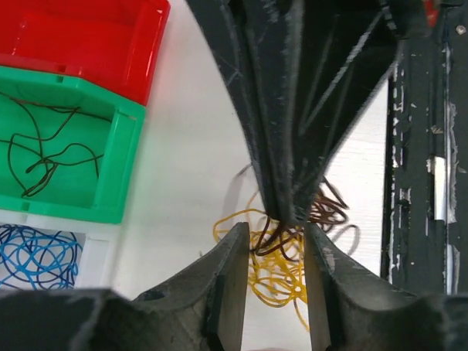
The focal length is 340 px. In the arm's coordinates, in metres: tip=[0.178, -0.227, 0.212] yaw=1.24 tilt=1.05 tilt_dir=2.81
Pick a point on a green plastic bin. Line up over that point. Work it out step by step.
Green plastic bin: at (83, 195)
Where the gripper would land: (275, 228)
Error right in the picture ~ -0.201 m
Error up in the picture ~ 0.042 m
Picture right, in the arm's axes = (cos(yaw), sin(yaw)) = (cos(1.24), sin(1.24)) = (0.325, 0.946)
Picture up, in the arm's axes = (-sin(yaw), cos(yaw)) = (-0.946, 0.325)
Move = error right * picture right + error up * picture up = -0.201 * (0.325, 0.946) + 0.042 * (-0.946, 0.325) = (-0.105, -0.176) m
New position = tip + move = (0.178, -0.227) + (-0.105, -0.176) = (0.073, -0.403) m
Distance to move = sqrt((-0.105)**2 + (-0.176)**2) = 0.205 m
Already lined up (within 0.02 m)? 0.205 >= 0.02, so no
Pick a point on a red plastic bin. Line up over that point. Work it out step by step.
Red plastic bin: at (87, 39)
Where the gripper would land: (275, 228)
Error right in the picture ~ -0.212 m
Error up in the picture ~ 0.220 m
Picture right, in the arm's axes = (cos(yaw), sin(yaw)) = (cos(1.24), sin(1.24)) = (0.325, 0.946)
Picture up, in the arm's axes = (-sin(yaw), cos(yaw)) = (-0.946, 0.325)
Move = error right * picture right + error up * picture up = -0.212 * (0.325, 0.946) + 0.220 * (-0.946, 0.325) = (-0.277, -0.129) m
New position = tip + move = (0.178, -0.227) + (-0.277, -0.129) = (-0.099, -0.356) m
Distance to move = sqrt((-0.277)**2 + (-0.129)**2) = 0.306 m
Already lined up (within 0.02 m)? 0.306 >= 0.02, so no
